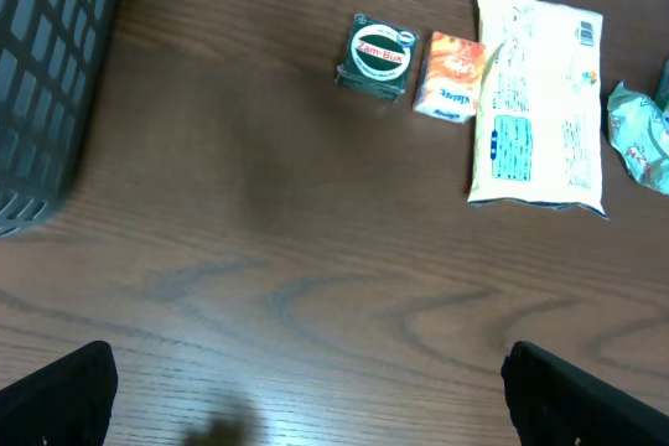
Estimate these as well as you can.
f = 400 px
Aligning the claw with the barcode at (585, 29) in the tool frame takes 264 mm to the right and 72 mm up.
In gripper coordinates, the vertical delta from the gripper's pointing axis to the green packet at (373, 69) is 38 mm up.
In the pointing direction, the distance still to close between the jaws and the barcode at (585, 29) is 350 mm.
